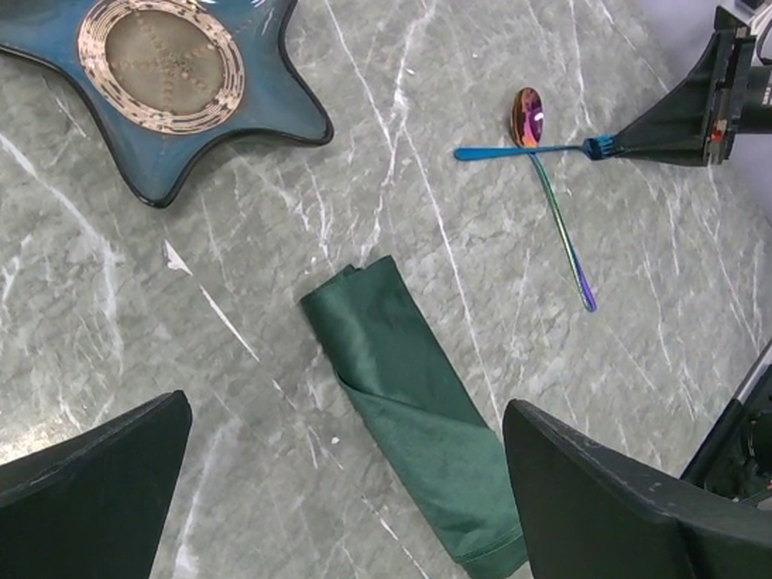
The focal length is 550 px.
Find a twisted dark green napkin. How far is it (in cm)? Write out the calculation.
Position in the image: (397, 374)
Edge pixels: (338, 274), (513, 571)
Span in pixels = √((513 − 338)² + (571 − 274)²) = 345 px
Physical span ≈ 24.9 cm
Distance from the camera = focal length × physical span ÷ span in pixels = 550 × 24.9 ÷ 345 = 39.7 cm
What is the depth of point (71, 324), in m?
0.329
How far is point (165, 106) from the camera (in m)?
0.365
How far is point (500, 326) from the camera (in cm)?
46.2
